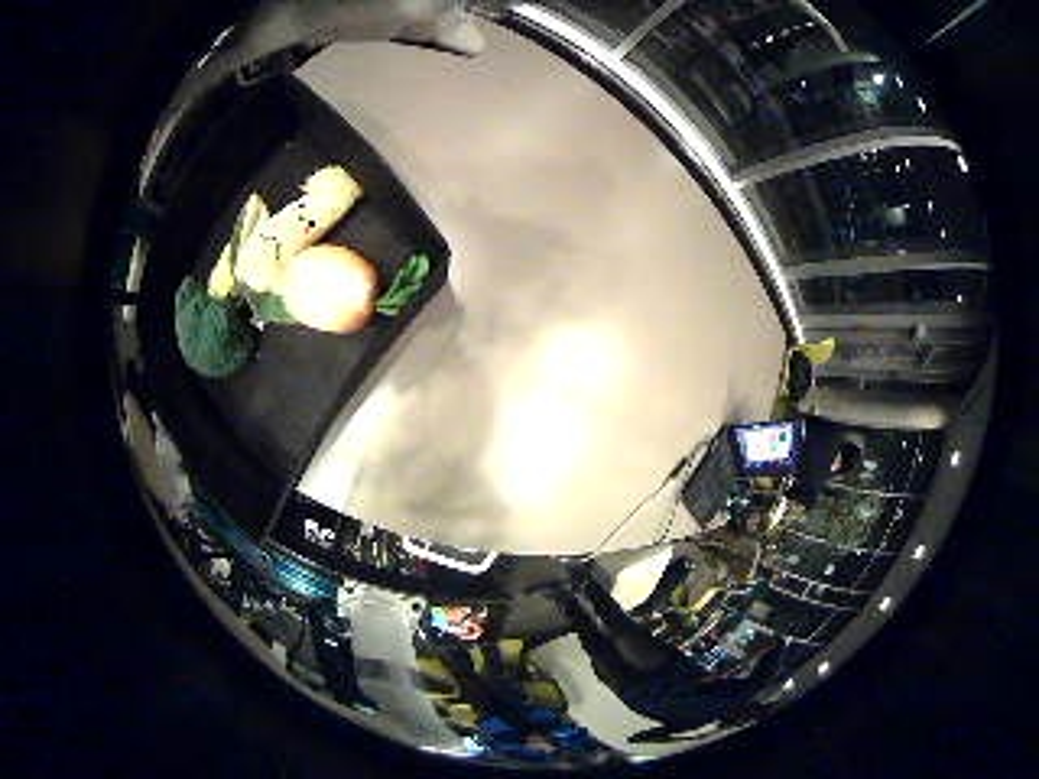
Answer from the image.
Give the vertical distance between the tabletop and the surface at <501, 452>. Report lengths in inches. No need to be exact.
0
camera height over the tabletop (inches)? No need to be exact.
13
